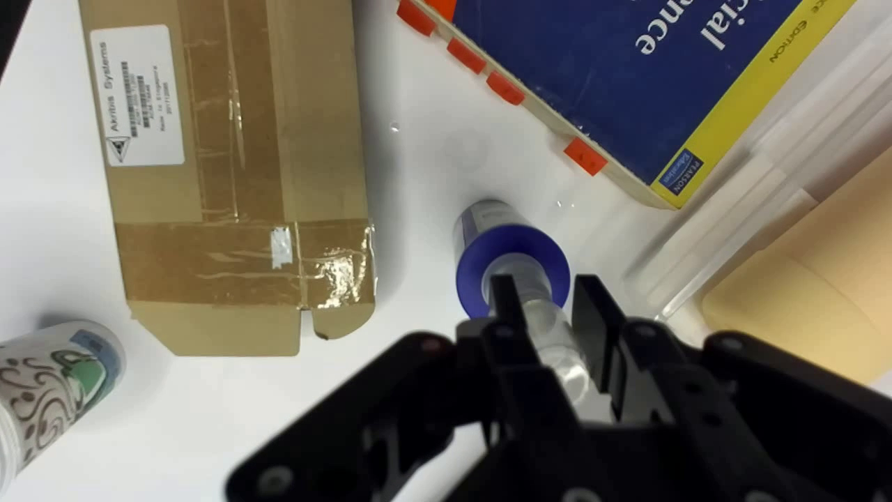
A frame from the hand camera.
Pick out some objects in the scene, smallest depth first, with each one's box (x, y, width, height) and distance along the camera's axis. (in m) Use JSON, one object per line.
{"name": "clear plastic container", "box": [523, 299, 69, 107], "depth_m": 0.162}
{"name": "brown cardboard box", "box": [80, 0, 294, 356], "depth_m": 0.286}
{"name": "white paper cup", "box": [0, 321, 125, 173], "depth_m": 0.290}
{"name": "blue and yellow book", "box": [399, 0, 456, 208], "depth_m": 0.305}
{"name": "clear plastic container", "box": [624, 5, 268, 316], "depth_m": 0.345}

